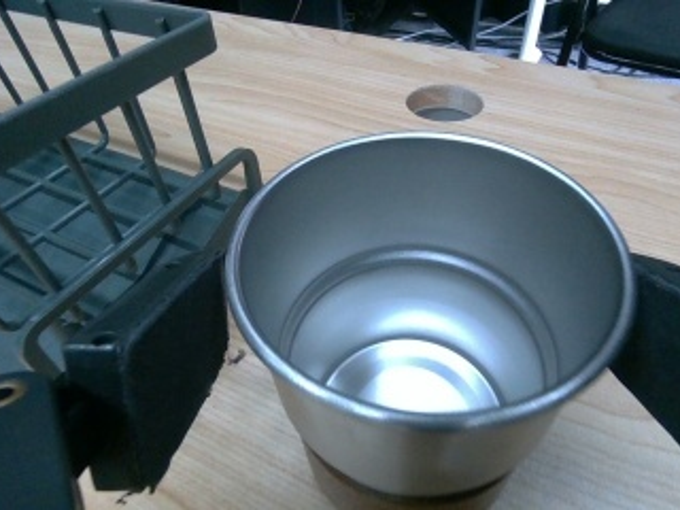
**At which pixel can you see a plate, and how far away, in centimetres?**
Not in frame

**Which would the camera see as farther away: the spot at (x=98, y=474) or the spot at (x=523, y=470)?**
spot at (x=523, y=470)

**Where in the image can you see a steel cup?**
(x=428, y=319)

